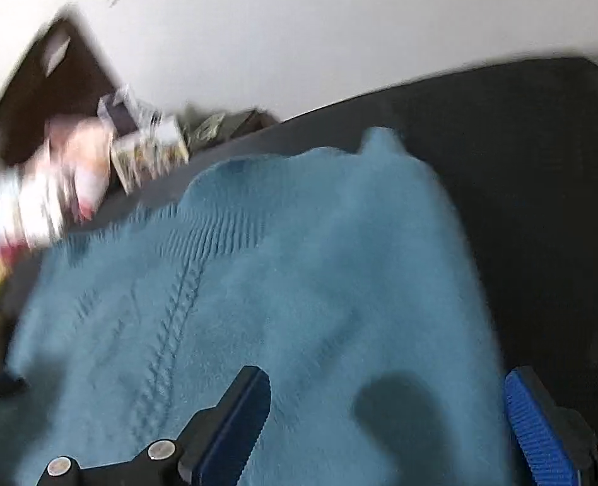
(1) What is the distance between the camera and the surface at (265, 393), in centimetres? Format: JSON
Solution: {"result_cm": 10.9}
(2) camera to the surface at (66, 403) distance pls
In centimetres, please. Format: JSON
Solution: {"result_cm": 22.0}
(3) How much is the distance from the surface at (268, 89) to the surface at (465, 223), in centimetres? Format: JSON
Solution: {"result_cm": 87.1}
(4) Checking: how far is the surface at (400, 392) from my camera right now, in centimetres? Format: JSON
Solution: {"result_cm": 11.7}
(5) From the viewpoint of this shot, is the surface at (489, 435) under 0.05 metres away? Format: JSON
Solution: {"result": false}
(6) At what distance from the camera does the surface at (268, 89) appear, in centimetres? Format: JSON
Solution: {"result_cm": 95.6}
